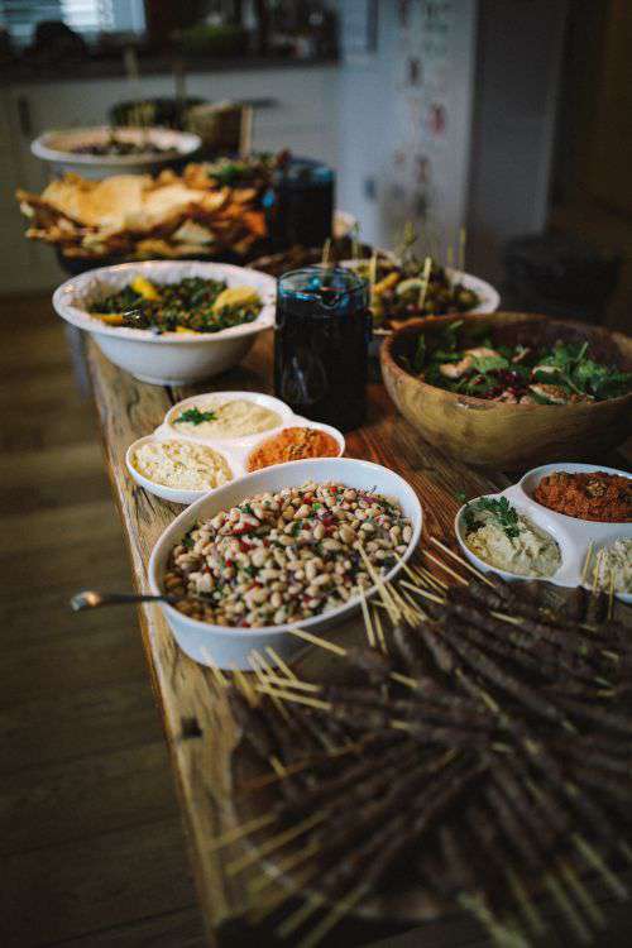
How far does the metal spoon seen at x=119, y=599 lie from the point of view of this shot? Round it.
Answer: About 118 cm.
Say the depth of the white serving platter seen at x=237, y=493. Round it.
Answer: About 139 cm.
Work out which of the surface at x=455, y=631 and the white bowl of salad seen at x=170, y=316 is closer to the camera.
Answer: The surface at x=455, y=631.
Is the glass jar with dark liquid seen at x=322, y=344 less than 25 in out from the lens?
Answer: No.
